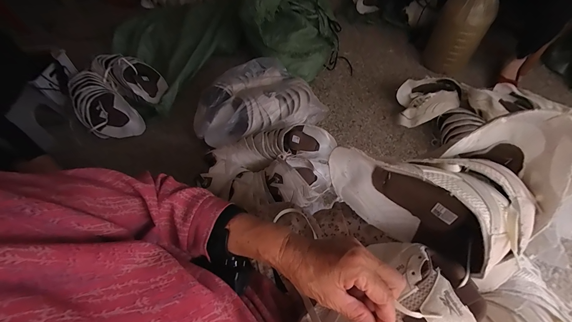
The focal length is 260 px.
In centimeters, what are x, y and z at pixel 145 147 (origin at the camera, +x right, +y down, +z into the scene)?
(-55.4, -5.5, 104.1)

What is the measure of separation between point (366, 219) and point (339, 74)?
3.264 ft

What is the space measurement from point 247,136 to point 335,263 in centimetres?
69.8

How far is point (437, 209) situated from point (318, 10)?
3.432 ft

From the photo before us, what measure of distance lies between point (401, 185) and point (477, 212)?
0.099m

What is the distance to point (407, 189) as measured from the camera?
0.341 m

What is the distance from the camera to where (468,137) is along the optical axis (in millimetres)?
302

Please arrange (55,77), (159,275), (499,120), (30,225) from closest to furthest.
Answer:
(30,225)
(159,275)
(499,120)
(55,77)

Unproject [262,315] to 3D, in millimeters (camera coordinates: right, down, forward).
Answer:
(-27, 178, 303)

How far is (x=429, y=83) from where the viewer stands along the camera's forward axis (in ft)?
3.397

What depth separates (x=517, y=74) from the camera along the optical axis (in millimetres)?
1135

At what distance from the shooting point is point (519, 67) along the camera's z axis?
1.139 m

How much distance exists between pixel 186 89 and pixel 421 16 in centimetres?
118.1

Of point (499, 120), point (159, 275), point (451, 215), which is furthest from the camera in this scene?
point (451, 215)

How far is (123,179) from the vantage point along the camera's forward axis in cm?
29.6

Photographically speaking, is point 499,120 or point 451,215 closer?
point 499,120

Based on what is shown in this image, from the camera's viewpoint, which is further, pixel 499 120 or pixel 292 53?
pixel 292 53

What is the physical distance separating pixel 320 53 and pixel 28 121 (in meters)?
1.201

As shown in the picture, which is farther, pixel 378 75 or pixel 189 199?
pixel 378 75

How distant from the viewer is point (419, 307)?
261mm

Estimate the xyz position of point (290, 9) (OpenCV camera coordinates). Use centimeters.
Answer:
(1.9, -60.7, 105.9)

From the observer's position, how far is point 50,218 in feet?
0.618

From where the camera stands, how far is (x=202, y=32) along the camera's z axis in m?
1.073
